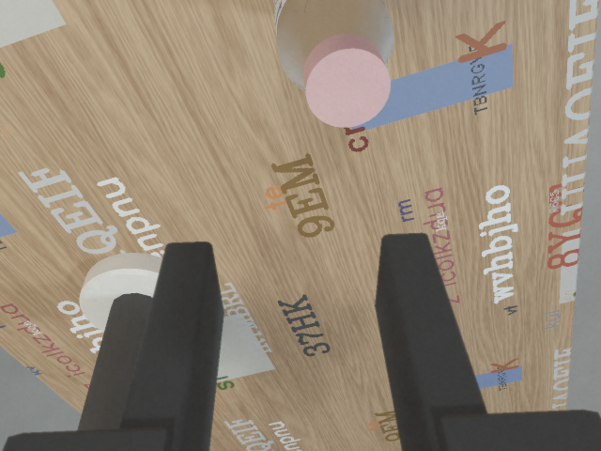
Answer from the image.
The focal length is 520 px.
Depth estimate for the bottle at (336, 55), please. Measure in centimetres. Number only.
17.5
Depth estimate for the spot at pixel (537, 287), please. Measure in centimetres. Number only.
46.3
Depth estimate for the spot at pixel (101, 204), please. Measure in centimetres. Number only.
37.2
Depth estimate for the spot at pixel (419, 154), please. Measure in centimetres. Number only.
36.1
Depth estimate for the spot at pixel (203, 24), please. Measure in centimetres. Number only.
29.3
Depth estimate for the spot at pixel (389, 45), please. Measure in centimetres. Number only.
20.7
